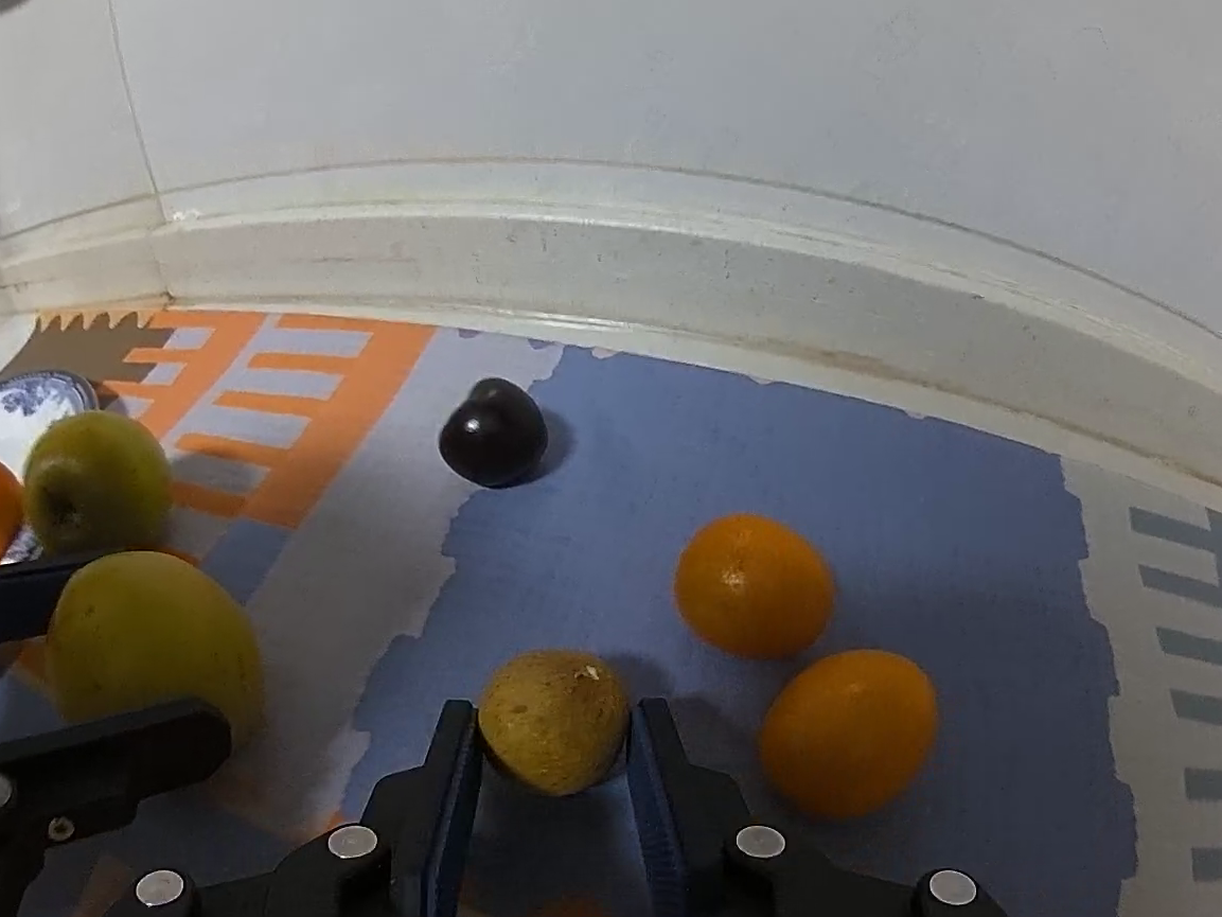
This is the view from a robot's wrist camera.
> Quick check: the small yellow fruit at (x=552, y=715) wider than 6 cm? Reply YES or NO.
NO
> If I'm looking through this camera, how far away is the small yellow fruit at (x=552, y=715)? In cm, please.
approximately 10.6 cm
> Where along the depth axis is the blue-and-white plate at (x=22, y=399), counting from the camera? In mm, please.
approximately 233 mm
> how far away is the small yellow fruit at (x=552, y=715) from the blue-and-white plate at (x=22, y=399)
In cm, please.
approximately 30.3 cm
